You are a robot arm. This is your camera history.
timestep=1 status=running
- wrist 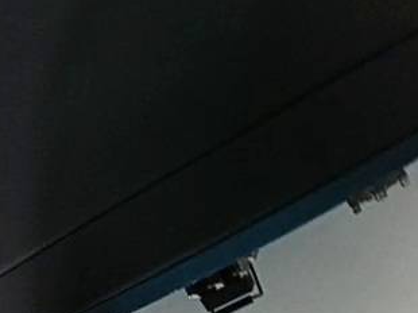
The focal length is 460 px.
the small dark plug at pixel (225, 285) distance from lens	10 cm
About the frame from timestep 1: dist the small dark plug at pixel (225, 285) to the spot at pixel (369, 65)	5 cm
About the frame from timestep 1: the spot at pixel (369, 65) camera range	8 cm
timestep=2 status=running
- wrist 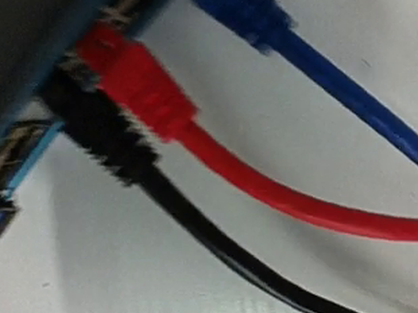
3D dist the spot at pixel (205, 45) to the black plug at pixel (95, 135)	4 cm
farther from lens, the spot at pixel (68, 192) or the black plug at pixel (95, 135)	the spot at pixel (68, 192)
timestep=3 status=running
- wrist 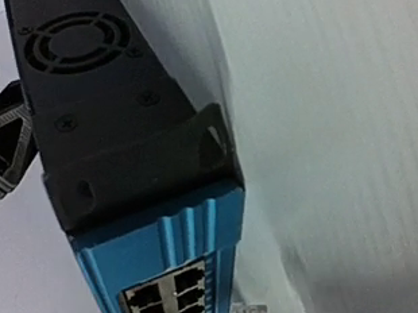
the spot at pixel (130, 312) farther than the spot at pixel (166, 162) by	3 cm
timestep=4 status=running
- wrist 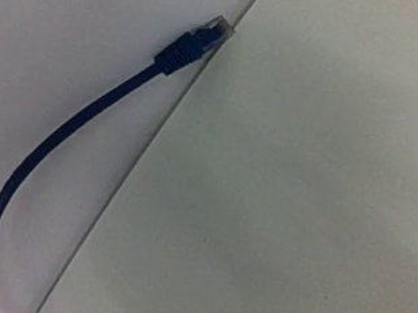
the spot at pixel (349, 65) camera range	20 cm
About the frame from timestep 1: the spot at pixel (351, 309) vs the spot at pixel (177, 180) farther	the spot at pixel (351, 309)
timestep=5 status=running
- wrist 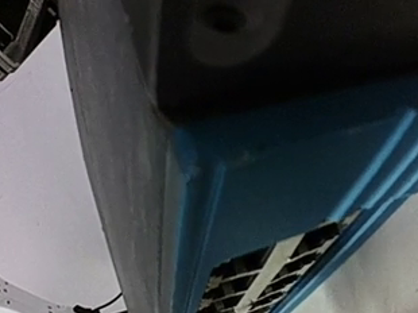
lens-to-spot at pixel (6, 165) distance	84 cm
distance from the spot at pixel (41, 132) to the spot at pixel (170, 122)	88 cm
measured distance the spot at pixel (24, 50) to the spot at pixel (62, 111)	56 cm
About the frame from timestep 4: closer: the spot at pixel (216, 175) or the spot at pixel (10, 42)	the spot at pixel (10, 42)
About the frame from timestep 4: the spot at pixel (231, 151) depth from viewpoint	22 cm
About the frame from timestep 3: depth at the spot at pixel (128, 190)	10 cm
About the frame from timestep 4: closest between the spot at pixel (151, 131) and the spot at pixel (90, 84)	the spot at pixel (90, 84)
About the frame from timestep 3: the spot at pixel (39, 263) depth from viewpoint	90 cm
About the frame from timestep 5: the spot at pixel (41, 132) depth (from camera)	85 cm
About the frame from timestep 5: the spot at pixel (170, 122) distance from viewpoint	4 cm
